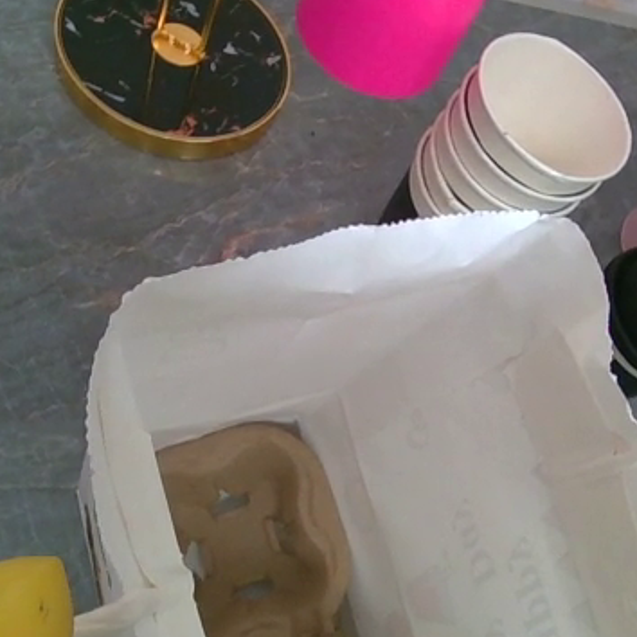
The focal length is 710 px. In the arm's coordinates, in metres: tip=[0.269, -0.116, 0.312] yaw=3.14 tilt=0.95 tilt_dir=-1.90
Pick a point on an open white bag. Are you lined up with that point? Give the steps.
Open white bag: at (461, 436)
Where the gripper would land if it went straight down: (112, 631)
Offset right in the picture ≈ 0.093 m
Offset up in the picture ≈ 0.060 m
Picture right, in the arm's axes = (cos(yaw), sin(yaw)) = (cos(3.14), sin(3.14)) = (-1.000, 0.002)
Picture up, in the arm's axes = (-sin(yaw), cos(yaw)) = (-0.002, -1.000)
Move = offset right * picture right + offset up * picture up = 0.093 * (-1.000, 0.002) + 0.060 * (-0.002, -1.000) = (-0.093, -0.060) m
Goal = tip + move = (0.269, -0.116) + (-0.093, -0.060) = (0.176, -0.176) m
Length of the move = sqrt((-0.093)^2 + (-0.060)^2) = 0.111 m
Lined up (within 0.02 m)? 0.111 >= 0.02, so no
